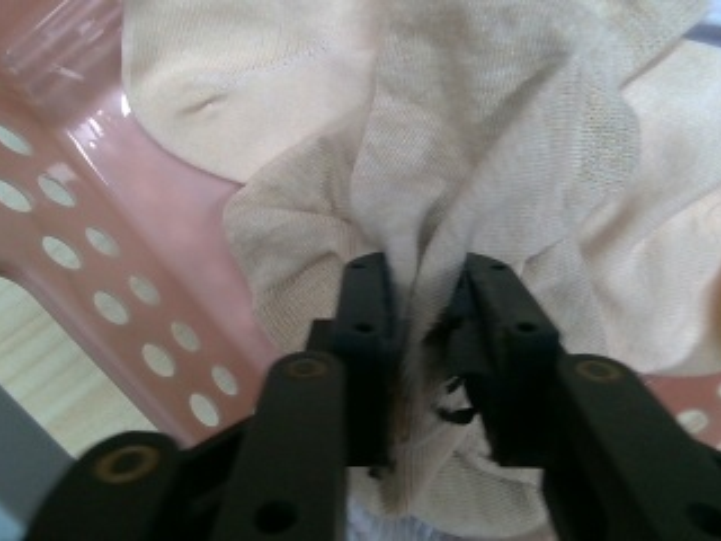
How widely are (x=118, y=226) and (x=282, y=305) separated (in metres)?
0.050

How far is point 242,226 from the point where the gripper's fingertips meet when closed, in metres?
0.052

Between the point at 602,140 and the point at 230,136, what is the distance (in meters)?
0.092

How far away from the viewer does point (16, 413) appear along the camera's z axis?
2.94 inches

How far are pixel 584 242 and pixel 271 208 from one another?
3.13 inches

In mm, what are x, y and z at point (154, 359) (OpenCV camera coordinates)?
(-45, 20, 110)

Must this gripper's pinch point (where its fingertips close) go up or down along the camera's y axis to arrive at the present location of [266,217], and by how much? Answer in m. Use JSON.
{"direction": "up", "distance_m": 0.021}

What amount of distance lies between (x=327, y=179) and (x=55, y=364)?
0.329 ft

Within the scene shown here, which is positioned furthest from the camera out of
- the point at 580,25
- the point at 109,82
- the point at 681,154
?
the point at 109,82

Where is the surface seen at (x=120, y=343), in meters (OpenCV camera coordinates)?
(-0.050, 0.015, 0.104)

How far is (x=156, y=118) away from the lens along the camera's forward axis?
0.131m

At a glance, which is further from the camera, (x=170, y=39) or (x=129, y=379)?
(x=170, y=39)

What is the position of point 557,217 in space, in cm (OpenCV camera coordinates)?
(3.9, -1.1, 9.6)

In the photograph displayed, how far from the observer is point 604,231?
0.119 meters

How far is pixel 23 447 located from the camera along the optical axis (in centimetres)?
7.3

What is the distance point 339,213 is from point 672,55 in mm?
88

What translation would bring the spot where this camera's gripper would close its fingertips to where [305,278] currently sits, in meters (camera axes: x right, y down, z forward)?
(-0.028, -0.006, 0.009)

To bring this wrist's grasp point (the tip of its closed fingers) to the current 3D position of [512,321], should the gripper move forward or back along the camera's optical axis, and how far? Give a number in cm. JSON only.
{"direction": "back", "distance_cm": 3.8}

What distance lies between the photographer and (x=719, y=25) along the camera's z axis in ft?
0.365

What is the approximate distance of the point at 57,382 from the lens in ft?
0.494

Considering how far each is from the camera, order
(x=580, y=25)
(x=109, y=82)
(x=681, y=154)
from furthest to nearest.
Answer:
(x=109, y=82) → (x=681, y=154) → (x=580, y=25)

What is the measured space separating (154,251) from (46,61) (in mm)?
56

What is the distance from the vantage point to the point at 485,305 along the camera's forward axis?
0.271 feet

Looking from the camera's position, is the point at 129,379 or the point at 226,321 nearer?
the point at 129,379

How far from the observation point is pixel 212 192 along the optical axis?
0.453 feet

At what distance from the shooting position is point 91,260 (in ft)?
0.372

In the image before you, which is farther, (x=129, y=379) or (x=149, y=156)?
(x=149, y=156)
